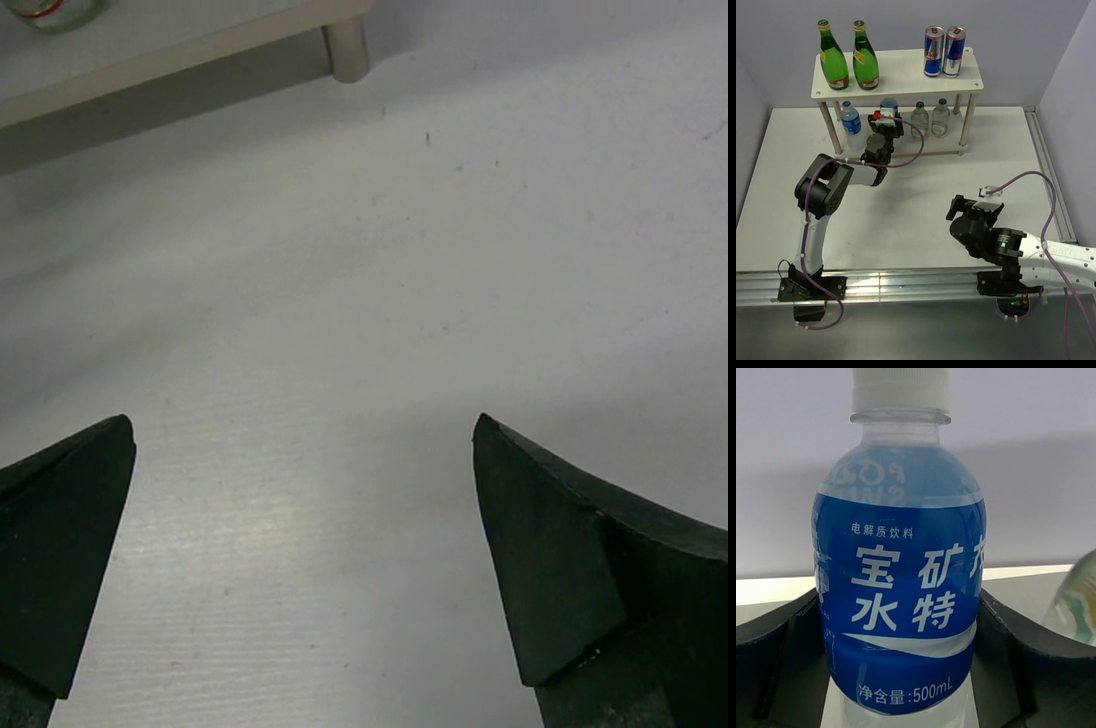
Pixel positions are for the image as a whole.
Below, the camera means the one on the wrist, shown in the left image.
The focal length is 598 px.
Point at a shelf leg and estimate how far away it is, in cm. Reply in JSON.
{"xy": [347, 52], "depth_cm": 35.5}
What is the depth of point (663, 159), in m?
0.308
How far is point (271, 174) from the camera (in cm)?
35.7
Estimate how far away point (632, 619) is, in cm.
7.1
